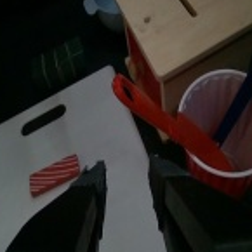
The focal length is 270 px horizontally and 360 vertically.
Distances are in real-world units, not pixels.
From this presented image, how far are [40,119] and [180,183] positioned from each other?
0.377 m

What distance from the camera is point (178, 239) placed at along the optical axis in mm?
115

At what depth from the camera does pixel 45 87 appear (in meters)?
0.464

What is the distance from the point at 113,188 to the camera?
0.367 m

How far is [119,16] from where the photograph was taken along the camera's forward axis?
45.0 cm

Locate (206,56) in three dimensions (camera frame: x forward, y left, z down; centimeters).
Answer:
(32.3, -9.3, -6.0)

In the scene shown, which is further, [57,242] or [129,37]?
[129,37]

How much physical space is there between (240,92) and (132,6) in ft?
0.568

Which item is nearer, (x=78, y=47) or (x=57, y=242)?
(x=57, y=242)

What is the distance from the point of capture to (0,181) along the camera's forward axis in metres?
0.405

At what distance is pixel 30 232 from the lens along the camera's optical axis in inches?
3.14

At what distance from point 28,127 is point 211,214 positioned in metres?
0.405

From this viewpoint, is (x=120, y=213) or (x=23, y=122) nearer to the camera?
(x=120, y=213)

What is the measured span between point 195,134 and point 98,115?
0.191 metres

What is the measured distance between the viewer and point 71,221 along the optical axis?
3.38 inches

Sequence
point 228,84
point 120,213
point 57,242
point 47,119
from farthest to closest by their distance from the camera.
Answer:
1. point 47,119
2. point 120,213
3. point 228,84
4. point 57,242

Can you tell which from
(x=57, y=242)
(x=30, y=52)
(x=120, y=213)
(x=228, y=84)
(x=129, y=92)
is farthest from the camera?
(x=30, y=52)

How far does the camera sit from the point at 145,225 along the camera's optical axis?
337 mm

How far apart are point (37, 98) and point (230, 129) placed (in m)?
0.323

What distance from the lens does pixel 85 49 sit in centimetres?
51.4

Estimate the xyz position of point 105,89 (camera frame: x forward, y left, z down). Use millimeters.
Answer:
(454, 35, -45)

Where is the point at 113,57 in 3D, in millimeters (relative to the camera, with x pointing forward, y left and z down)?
(488, 22, -90)

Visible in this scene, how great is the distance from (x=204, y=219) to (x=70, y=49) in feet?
1.352
